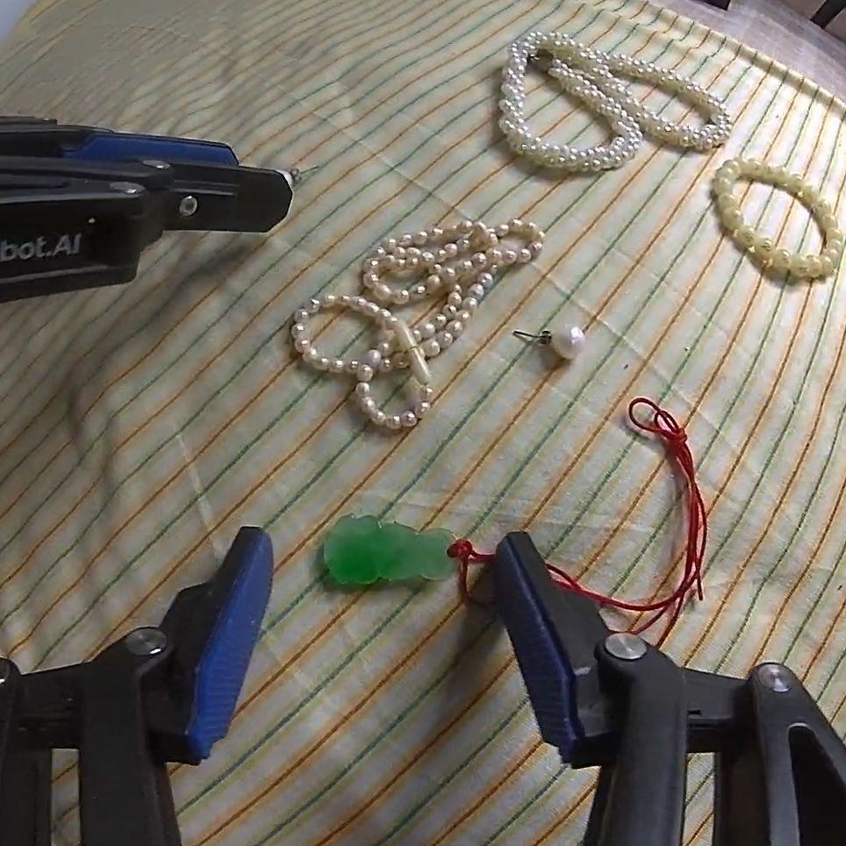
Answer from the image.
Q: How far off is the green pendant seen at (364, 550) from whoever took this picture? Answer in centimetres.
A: 12.3 cm
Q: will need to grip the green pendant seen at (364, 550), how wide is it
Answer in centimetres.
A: 1.4 cm
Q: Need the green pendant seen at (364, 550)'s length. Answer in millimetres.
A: 29 mm
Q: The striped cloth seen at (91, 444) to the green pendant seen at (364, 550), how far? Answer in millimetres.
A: 87 mm
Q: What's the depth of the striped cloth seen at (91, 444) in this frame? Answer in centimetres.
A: 14.4 cm
